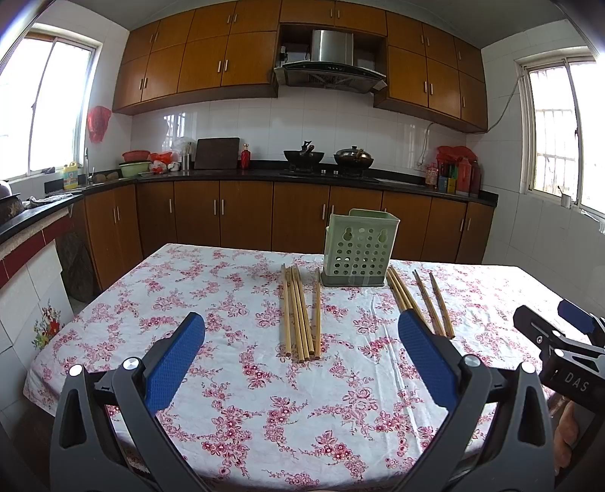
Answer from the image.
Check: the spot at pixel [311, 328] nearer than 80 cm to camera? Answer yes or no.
yes

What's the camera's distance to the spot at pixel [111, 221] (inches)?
approx. 47.9 in

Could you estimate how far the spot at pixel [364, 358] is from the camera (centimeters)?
approx. 26.6 cm

